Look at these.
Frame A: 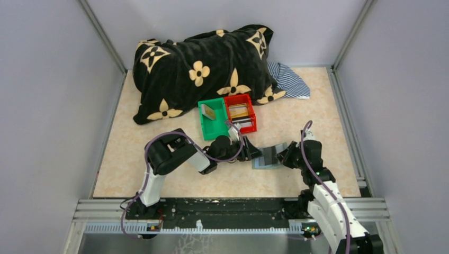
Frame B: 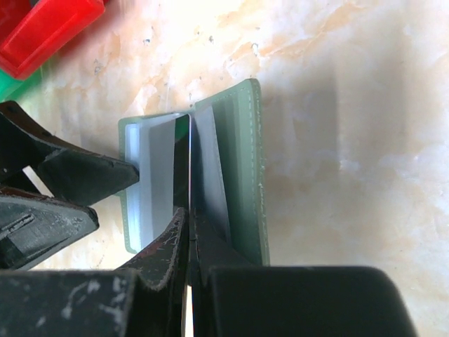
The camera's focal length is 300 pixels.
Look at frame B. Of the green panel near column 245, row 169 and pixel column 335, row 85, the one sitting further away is pixel column 335, row 85.
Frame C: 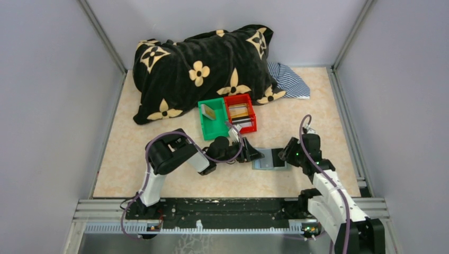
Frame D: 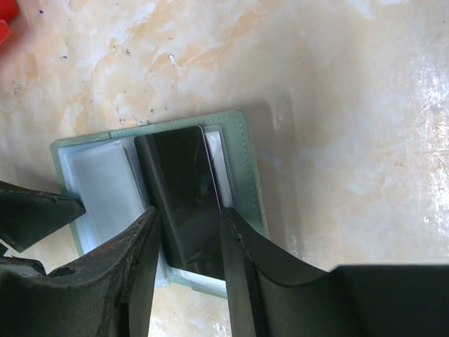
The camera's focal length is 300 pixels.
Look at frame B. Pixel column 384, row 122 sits 0.140 metres from the camera.
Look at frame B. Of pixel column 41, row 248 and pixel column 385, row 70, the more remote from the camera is pixel column 41, row 248.
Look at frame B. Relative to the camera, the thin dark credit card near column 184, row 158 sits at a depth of 0.144 metres.
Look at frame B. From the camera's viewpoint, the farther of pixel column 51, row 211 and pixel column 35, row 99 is pixel column 35, row 99.
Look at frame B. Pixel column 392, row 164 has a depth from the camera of 0.140 metres.
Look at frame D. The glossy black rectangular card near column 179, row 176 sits 0.165 metres from the camera.
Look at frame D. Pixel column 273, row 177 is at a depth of 0.161 metres.
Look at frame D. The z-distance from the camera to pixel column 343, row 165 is 0.147 metres.
